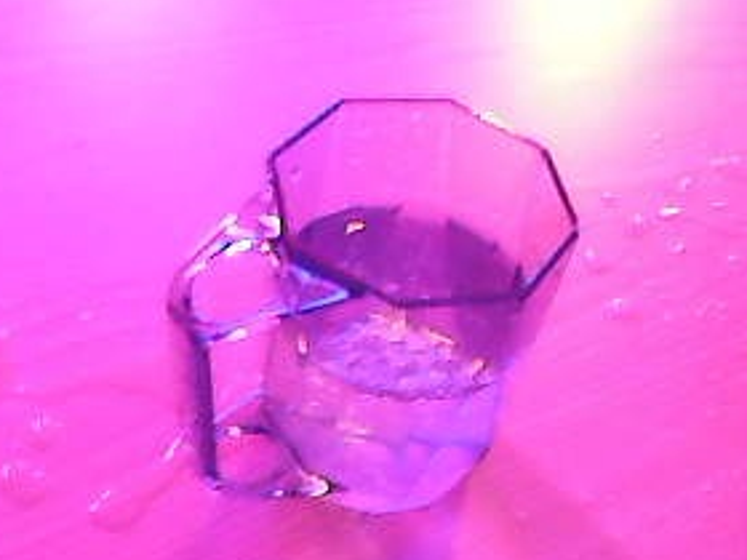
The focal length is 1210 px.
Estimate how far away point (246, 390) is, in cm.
35.0
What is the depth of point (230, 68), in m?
0.499
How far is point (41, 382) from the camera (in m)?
0.371
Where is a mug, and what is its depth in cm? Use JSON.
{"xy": [356, 316], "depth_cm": 29.4}
